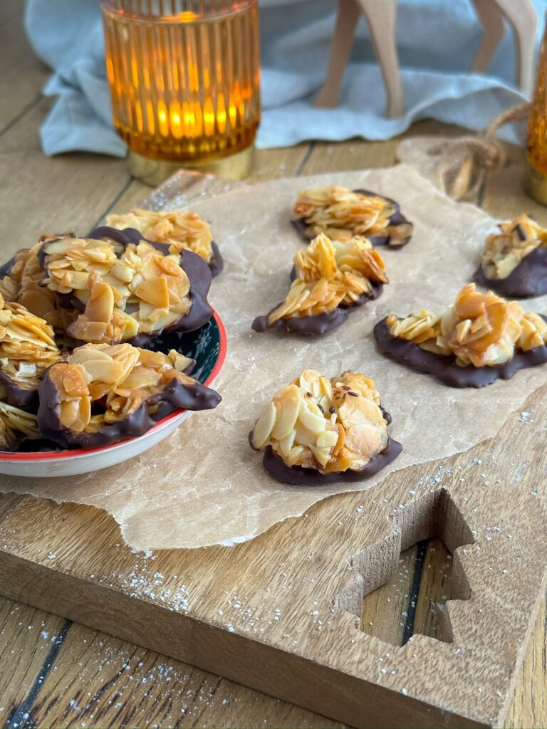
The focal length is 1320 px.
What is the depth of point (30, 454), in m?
0.433
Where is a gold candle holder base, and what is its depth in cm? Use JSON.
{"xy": [170, 167], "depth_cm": 66.3}
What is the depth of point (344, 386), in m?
0.469
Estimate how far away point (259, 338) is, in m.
0.529
